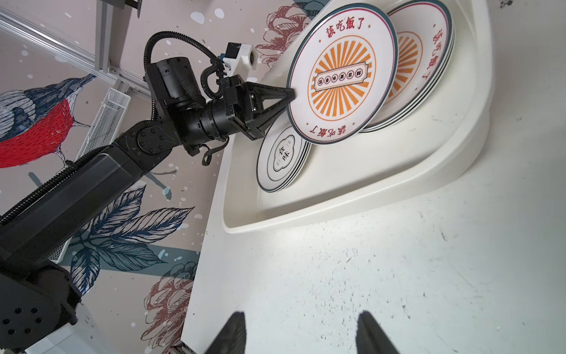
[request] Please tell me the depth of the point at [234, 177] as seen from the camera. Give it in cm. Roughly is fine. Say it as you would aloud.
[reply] fifty-three centimetres
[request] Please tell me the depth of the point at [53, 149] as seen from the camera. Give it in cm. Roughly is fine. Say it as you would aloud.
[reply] seventy centimetres
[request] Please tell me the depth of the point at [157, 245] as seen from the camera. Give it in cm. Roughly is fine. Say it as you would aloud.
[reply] seventy-eight centimetres
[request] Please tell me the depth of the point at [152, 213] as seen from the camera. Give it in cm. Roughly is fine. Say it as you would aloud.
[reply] eighty centimetres
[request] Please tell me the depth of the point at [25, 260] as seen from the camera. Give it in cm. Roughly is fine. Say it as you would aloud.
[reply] thirty centimetres
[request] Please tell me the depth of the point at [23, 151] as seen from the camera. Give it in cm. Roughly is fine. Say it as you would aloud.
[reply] sixty-seven centimetres
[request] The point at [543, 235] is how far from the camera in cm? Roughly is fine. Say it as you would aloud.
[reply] seventeen centimetres
